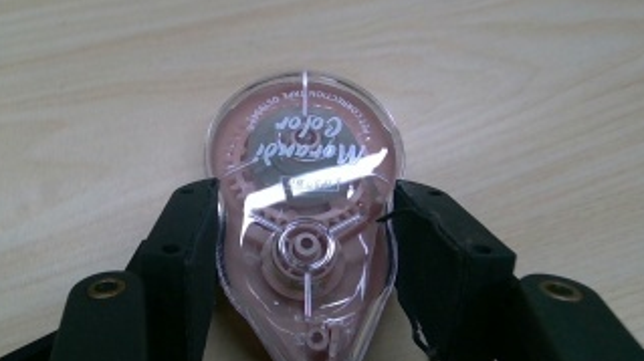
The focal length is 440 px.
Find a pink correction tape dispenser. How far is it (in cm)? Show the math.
Pixel: (303, 160)
Endpoints: (220, 246), (393, 259)
Size in pixels = √((393 − 220)² + (259 − 246)²) = 173 px
Physical size ≈ 3.6 cm
Distance from the camera = focal length × physical size ÷ size in pixels = 440 × 3.6 ÷ 173 = 9.2 cm
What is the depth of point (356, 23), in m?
0.158
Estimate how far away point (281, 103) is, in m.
0.102
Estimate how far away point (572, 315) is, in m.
0.061
